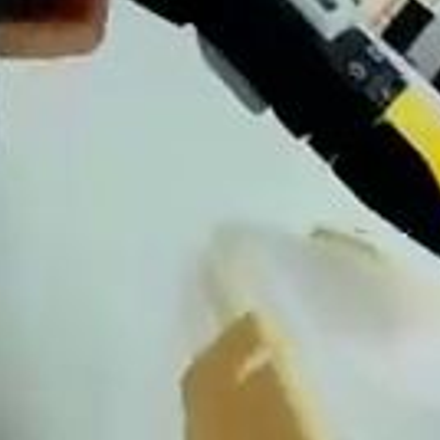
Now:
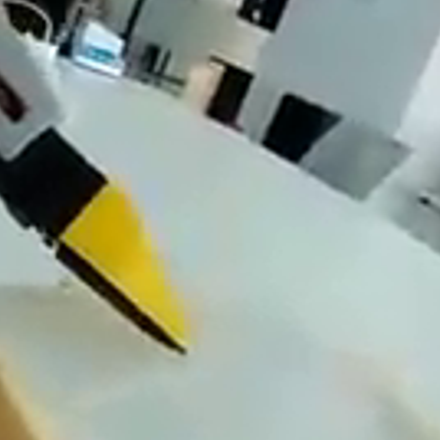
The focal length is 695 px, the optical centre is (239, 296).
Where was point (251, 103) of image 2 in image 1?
[425, 41]
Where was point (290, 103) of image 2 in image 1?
out of view
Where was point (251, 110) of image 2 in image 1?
[424, 48]
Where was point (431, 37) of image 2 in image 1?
out of view
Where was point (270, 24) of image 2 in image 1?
out of view
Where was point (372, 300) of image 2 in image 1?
out of view
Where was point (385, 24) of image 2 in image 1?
out of view
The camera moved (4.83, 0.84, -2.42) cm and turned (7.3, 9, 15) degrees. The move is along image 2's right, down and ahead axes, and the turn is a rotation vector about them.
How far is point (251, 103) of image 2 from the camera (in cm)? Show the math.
In image 1: (425, 41)
Lens distortion: too large to triangulate
Depth ≈ 395.1 cm
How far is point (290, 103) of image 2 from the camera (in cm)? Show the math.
In image 1: out of view, so can't triangulate
Depth ≈ 332.7 cm
